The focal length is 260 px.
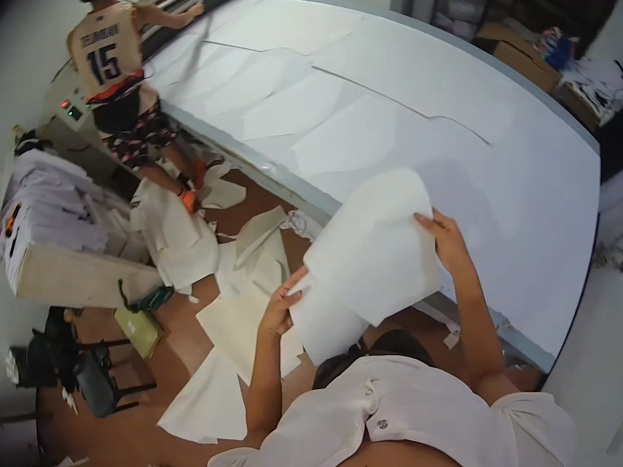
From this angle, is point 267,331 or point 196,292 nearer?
point 267,331

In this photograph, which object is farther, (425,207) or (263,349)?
(263,349)

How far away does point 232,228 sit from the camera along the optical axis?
1543mm

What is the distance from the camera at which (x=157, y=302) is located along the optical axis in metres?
1.49

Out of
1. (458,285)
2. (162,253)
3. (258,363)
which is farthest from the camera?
(162,253)

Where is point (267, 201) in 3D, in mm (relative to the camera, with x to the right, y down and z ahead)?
(-270, -193, 1567)

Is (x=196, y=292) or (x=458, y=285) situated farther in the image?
(x=196, y=292)

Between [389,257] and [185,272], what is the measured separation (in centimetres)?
139.2

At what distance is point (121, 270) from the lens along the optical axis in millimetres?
1328

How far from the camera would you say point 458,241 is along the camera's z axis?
0.39 meters

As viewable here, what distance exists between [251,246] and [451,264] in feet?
3.90

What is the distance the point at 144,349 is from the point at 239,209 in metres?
1.21

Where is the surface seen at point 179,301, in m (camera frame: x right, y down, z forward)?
(-0.856, 0.424, 1.495)

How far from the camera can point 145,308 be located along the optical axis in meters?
1.42

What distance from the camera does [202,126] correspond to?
0.93m

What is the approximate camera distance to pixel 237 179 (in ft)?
5.24

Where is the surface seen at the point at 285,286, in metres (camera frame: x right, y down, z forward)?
(-0.049, 0.099, 0.488)

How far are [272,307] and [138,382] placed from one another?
6.417 ft

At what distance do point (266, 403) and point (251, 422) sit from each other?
0.162 feet

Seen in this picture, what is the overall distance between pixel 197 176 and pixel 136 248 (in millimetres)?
649

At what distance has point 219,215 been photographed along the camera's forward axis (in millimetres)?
1569

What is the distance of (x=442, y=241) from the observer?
0.40 m

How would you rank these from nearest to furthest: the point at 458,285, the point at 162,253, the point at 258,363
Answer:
1. the point at 458,285
2. the point at 258,363
3. the point at 162,253
